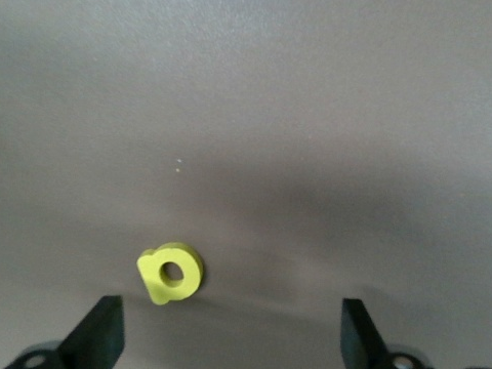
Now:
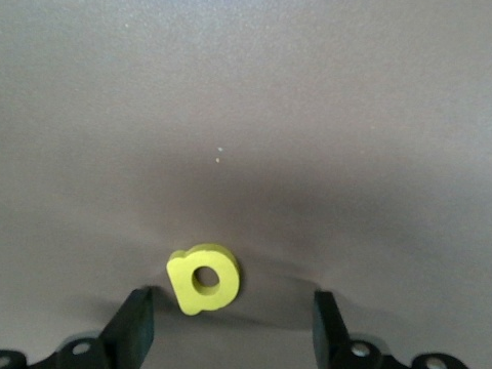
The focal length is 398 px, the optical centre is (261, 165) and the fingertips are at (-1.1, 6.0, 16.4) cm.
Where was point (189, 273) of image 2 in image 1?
[156, 268]
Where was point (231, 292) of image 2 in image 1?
[193, 284]
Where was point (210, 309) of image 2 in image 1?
[177, 299]
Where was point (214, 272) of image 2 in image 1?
[178, 267]
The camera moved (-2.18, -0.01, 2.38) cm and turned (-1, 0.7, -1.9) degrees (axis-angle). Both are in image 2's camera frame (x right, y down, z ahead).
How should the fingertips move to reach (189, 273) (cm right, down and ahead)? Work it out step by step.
In image 1: (156, 268)
Lens distortion: small
With the camera's turn undone = (156, 268) rotated by (1, -0.7, 1.9) degrees = (148, 257)
Disparity in x = 148 − 189 = -41 px
Pixels from centre = 148 − 261 = -113 px
Depth = (focal length × move right − pixels from centre × move ahead) ÷ disparity = (398 × (-2.18) − (-113) × 2.38) ÷ (-41) = (-867.64 − (-268.94)) ÷ (-41) = -598.7 ÷ (-41) = 14.6 cm
Right of the camera = (x − centre x) × depth ÷ focal length = (189 − 261) × 14.6 ÷ 398 = -2.6 cm
Down from the camera = (y − centre y) × depth ÷ focal length = (273 − 165) × 14.6 ÷ 398 = 4.0 cm
Offset = (right, down, depth) − fingertips = (-2.6, 4.0, 14.6) − (-1.1, 6.0, 16.4) = (-1.5, -2.0, -1.8) cm
If I closed now, would that point be between the fingertips? no
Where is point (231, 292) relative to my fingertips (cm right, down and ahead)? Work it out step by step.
In image 1: (193, 284)
Lens distortion: small
With the camera's turn undone = (193, 284) rotated by (1, -0.7, 1.9) degrees = (185, 274)
Disparity in x = 185 − 231 = -46 px
Pixels from centre = 185 − 261 = -76 px
Depth = (focal length × move right − pixels from centre × move ahead) ÷ disparity = (398 × (-2.18) − (-76) × 2.38) ÷ (-46) = (-867.64 − (-180.88)) ÷ (-46) = -686.76 ÷ (-46) = 14.9 cm
Right of the camera = (x − centre x) × depth ÷ focal length = (231 − 261) × 14.9 ÷ 398 = -1.1 cm
Down from the camera = (y − centre y) × depth ÷ focal length = (292 − 165) × 14.9 ÷ 398 = 4.8 cm
Offset = (right, down, depth) − fingertips = (-1.1, 4.8, 14.9) − (-1.1, 6.0, 16.4) = (0.0, -1.2, -1.5) cm
If I closed now, would that point be between the fingertips? maybe
